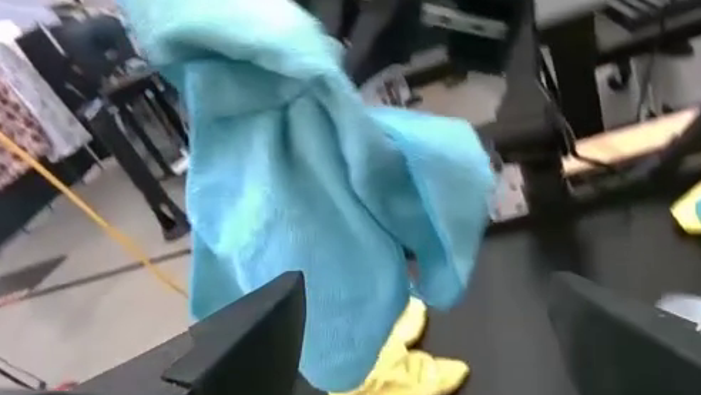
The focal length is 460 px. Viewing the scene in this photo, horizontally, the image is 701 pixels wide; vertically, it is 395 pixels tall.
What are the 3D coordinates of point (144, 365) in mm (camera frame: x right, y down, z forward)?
(-28, 23, 65)

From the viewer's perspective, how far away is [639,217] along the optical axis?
1.731 ft

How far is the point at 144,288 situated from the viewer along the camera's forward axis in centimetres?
284.9

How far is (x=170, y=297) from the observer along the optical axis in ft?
8.658

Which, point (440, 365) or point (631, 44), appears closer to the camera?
point (440, 365)

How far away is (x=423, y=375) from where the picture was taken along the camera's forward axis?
1.500ft

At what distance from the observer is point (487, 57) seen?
0.951ft

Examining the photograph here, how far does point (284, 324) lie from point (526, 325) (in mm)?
450

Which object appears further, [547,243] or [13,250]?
[13,250]

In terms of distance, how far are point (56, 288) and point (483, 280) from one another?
3.648 metres

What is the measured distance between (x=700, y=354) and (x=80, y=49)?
4.361 m

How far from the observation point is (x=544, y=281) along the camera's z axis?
1.678 feet

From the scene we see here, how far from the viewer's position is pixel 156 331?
7.837 ft

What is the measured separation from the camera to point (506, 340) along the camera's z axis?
0.470 m

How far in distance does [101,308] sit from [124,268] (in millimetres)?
387

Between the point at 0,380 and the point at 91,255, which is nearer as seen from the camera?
the point at 0,380

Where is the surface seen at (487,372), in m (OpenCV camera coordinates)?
(0.139, 0.177, 0.447)

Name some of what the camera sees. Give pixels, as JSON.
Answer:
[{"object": "lifted blue towel", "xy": [301, 171]}]
